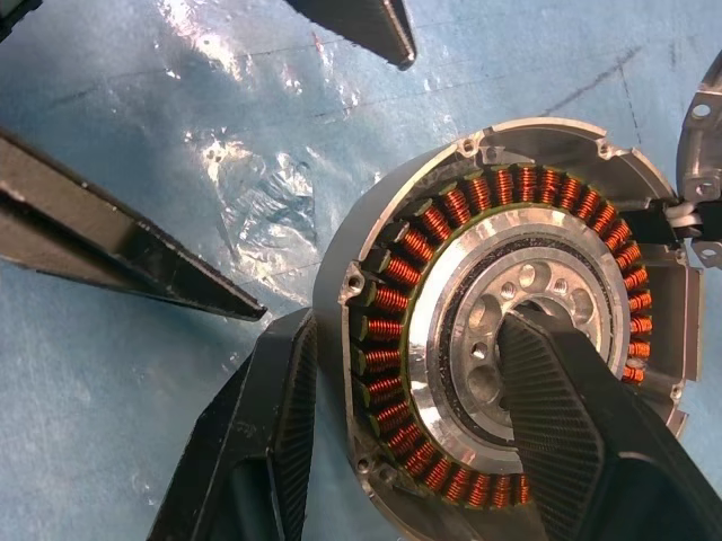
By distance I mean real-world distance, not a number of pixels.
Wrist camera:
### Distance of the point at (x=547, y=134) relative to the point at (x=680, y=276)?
It's about 51 mm.

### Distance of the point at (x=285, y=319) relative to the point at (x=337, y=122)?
It's about 79 mm.

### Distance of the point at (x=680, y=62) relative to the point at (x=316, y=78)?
It's about 165 mm.

